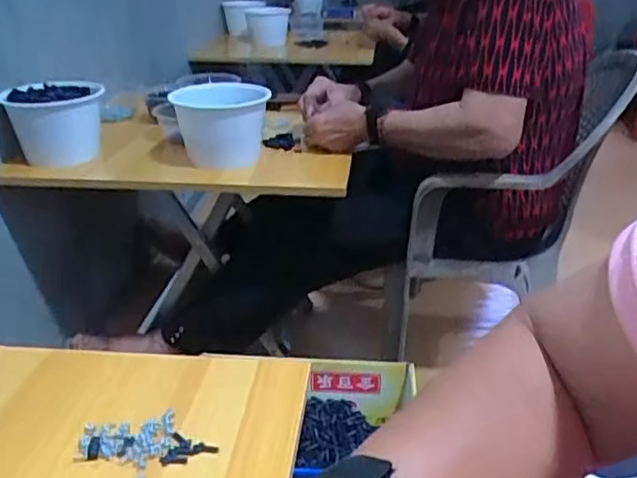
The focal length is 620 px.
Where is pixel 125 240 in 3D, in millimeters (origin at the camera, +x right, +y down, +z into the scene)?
(-473, 3, 1531)

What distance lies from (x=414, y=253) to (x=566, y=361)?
80.7cm

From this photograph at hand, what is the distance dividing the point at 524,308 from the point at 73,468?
0.349 meters

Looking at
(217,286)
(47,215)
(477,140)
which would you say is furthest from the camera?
(47,215)

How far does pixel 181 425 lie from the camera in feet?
1.638

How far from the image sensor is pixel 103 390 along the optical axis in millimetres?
540

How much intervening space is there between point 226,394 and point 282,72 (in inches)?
63.68

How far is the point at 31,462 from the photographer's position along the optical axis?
46.8cm

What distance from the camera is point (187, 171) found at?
1010mm

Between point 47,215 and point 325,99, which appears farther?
point 47,215

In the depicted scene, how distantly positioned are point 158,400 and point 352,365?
615 mm

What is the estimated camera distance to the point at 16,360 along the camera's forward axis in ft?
1.849

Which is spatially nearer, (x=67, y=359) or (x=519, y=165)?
(x=67, y=359)

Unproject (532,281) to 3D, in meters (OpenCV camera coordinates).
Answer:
(0.377, 0.075, 1.095)

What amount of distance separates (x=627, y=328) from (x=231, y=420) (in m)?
0.324

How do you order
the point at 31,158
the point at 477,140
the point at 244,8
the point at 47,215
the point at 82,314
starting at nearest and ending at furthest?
the point at 477,140
the point at 31,158
the point at 47,215
the point at 82,314
the point at 244,8

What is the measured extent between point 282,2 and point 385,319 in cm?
123.0

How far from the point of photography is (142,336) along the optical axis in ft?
4.209

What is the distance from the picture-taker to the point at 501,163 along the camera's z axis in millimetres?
1013

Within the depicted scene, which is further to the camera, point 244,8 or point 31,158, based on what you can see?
point 244,8

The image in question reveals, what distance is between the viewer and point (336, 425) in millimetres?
1076

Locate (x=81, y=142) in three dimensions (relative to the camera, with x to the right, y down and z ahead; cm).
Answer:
(-40.0, -16.3, 105.9)

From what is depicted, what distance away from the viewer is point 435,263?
3.676 ft
